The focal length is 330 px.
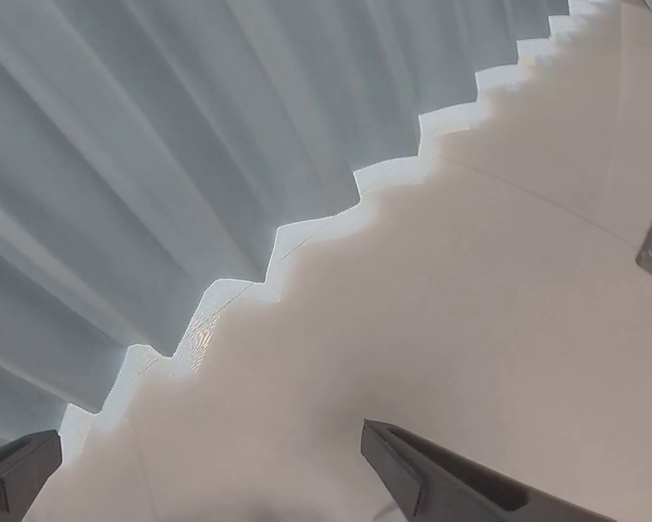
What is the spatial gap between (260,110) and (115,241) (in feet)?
0.964

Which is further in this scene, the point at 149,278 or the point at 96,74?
the point at 149,278

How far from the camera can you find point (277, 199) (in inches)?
23.41

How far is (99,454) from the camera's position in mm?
435

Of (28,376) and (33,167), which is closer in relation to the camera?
(33,167)

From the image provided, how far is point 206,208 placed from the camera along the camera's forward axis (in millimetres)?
474

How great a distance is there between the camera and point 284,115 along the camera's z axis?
0.481 metres

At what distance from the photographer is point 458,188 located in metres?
0.600

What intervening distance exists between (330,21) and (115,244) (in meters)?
0.470

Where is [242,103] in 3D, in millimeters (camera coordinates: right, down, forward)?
(-109, -227, 439)

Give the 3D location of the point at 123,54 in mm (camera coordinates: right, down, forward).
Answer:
(-223, -257, 306)

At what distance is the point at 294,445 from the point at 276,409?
5.8 centimetres

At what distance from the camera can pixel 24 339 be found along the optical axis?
0.371 meters

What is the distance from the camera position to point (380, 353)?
1.467ft

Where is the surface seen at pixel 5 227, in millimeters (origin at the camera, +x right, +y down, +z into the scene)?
(-386, -48, 277)

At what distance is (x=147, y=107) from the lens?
0.353 m

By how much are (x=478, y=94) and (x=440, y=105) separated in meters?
0.162

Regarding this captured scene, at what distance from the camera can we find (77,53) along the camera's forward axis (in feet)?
0.886

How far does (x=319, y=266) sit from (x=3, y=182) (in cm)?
49.7

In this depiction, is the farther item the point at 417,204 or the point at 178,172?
the point at 417,204

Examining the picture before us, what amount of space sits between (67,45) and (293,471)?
58.9 centimetres
